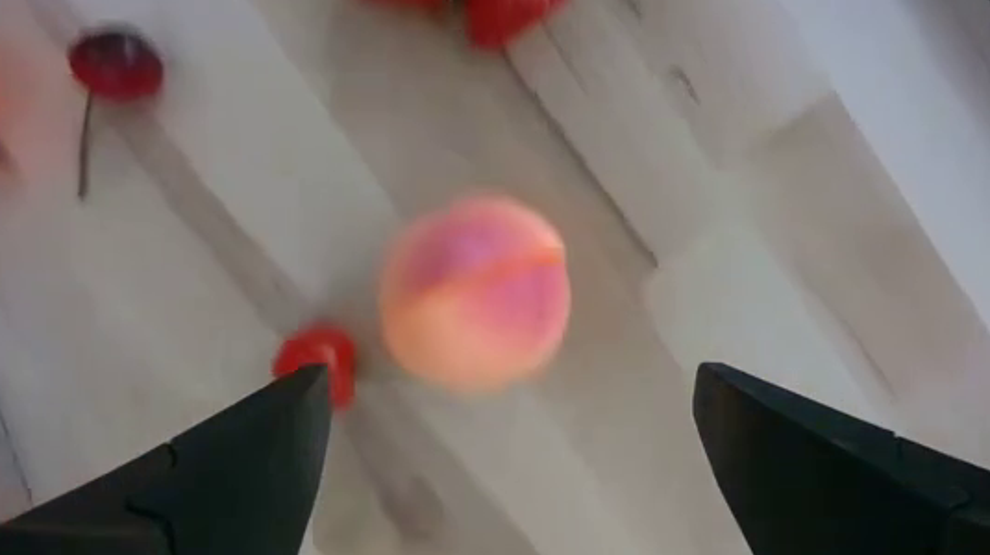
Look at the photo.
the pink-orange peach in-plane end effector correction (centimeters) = left by 1 and up by 1
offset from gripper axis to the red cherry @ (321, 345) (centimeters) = left by 6 and down by 2
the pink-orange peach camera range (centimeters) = 14
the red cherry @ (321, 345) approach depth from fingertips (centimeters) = 6
